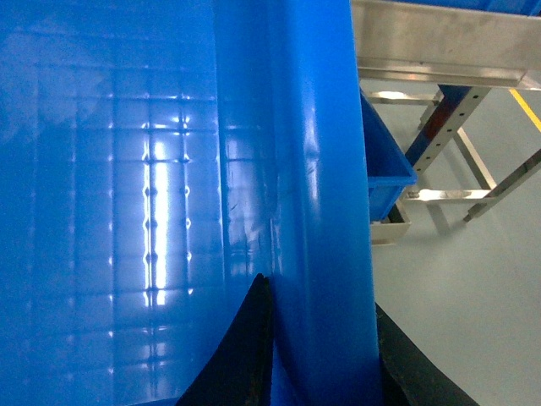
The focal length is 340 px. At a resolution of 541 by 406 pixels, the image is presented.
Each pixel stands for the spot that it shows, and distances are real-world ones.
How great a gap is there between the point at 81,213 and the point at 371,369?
0.20 m

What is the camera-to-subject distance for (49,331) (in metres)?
0.20

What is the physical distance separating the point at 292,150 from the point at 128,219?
0.546 ft

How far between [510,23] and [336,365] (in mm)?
503

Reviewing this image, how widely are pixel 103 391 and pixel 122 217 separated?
0.329 ft

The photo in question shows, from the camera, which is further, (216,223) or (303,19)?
(216,223)

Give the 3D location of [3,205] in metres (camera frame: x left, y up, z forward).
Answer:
(0.164, 0.002, 0.202)

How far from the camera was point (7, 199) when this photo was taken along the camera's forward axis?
0.21 m

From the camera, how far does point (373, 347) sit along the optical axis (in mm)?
67

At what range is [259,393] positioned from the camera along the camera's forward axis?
0.198 feet

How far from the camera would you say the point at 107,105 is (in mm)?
217

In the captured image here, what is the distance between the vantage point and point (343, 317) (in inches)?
2.64

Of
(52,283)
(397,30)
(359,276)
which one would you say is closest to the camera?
(359,276)

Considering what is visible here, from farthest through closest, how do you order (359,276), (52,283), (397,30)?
1. (397,30)
2. (52,283)
3. (359,276)

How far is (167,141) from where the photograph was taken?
0.22 metres

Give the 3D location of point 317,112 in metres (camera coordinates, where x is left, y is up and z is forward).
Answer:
(-0.009, 0.021, 0.071)

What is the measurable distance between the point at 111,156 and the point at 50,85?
0.204 ft

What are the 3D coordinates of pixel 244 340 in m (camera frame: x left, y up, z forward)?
(0.006, -0.026, 0.067)

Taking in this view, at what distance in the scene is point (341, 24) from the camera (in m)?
0.07

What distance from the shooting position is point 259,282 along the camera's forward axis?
0.10 m

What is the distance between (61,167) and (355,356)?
0.695 ft

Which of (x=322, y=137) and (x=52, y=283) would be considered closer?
(x=322, y=137)

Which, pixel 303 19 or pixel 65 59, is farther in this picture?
pixel 65 59
